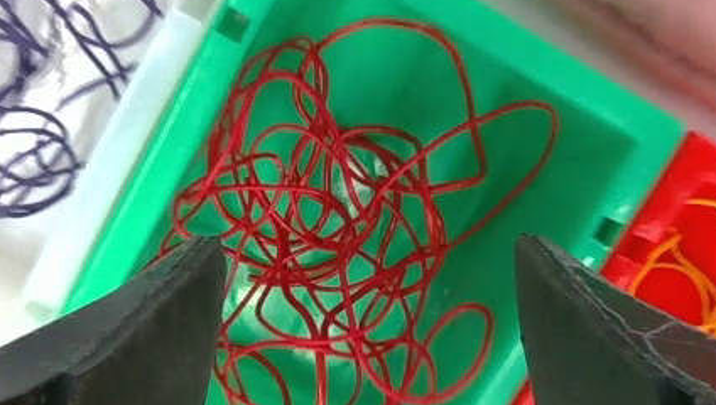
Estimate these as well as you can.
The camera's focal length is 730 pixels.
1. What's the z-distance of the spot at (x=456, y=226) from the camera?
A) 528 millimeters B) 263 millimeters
B
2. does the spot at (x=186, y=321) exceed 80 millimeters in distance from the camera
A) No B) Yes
B
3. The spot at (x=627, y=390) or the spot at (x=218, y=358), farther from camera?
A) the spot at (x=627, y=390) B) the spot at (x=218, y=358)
B
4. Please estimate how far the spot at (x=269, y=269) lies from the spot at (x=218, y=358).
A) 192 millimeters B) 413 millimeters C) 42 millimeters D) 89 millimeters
C
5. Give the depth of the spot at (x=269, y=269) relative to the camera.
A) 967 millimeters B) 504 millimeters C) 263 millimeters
C
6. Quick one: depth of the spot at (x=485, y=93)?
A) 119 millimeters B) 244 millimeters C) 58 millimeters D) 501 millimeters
B
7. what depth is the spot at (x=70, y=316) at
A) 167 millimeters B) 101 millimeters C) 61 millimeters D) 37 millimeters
B
